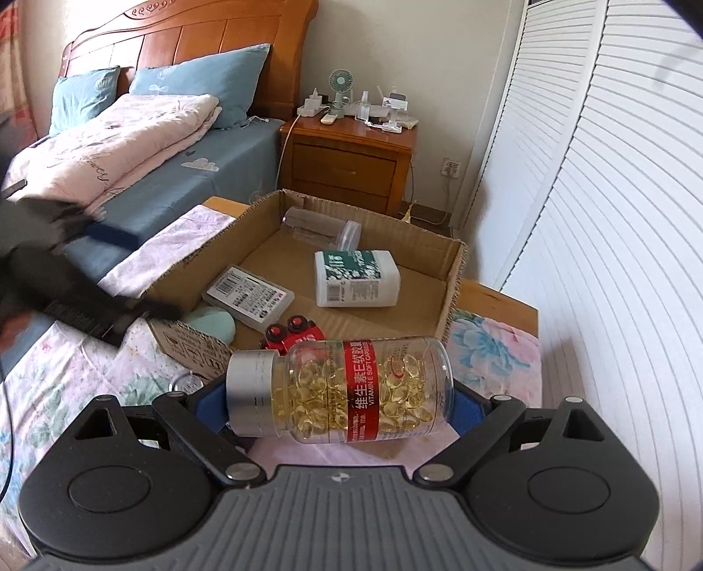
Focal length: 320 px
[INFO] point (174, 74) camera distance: 959 millimetres.
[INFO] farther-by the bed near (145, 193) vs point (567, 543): 659 millimetres.
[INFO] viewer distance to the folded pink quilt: 658 millimetres.
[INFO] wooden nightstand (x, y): (346, 162)
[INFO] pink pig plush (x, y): Pink pig plush not visible.
